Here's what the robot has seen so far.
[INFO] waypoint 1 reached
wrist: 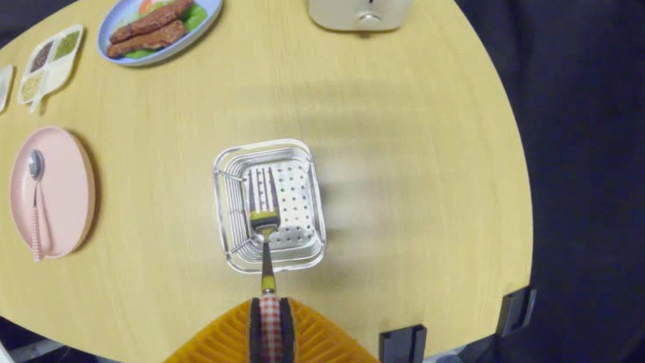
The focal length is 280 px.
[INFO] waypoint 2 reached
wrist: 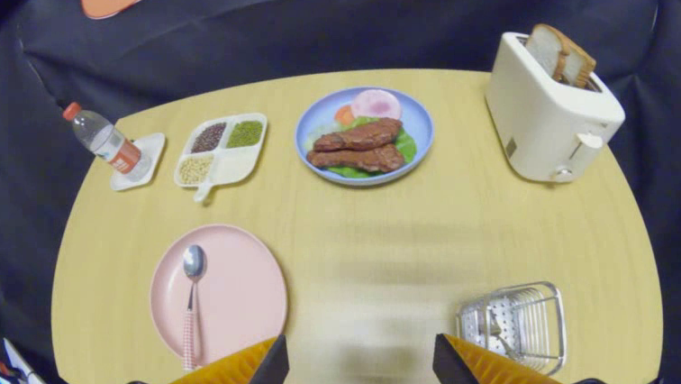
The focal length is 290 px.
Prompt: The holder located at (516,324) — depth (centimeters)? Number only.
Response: 25.3

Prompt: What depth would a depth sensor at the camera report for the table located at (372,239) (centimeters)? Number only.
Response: 35.5

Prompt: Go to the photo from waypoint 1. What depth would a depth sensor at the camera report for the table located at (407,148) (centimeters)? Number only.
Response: 31.4

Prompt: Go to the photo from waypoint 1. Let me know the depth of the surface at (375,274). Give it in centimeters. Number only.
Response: 29.4

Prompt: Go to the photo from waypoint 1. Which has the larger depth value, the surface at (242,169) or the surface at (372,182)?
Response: surface at (372,182)

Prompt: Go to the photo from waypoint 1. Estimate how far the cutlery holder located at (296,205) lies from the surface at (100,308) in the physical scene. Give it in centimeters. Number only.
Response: 34.3

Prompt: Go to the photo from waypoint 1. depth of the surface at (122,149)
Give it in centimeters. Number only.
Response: 29.4

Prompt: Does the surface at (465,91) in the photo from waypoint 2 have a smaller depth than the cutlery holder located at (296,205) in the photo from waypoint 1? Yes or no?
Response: No

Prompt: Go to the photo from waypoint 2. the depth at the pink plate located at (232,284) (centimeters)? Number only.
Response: 34.0

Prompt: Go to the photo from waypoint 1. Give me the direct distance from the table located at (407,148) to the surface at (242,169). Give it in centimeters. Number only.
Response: 18.5

